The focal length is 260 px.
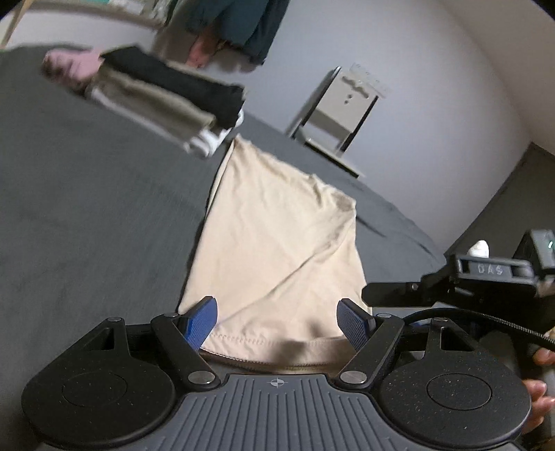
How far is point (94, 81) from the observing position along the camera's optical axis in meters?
0.23

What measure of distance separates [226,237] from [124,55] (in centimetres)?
29.5

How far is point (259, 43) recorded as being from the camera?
1.18 metres

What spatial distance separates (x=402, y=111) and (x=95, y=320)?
2.09 m

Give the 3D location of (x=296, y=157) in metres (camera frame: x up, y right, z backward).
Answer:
(0.173, 0.041, -0.515)

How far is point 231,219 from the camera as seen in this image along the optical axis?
231 millimetres

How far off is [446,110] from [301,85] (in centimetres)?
122.9

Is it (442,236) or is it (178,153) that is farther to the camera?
(442,236)

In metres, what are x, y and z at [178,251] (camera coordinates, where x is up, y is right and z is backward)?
(-0.007, -0.067, -0.170)

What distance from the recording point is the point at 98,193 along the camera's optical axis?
15.9cm

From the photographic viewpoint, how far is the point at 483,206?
2.17 m

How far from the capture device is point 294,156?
0.51 m

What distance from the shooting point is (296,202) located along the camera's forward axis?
34.8 centimetres

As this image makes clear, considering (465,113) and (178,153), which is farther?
(465,113)

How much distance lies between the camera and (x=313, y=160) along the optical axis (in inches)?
22.62

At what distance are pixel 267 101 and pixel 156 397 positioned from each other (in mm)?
1794
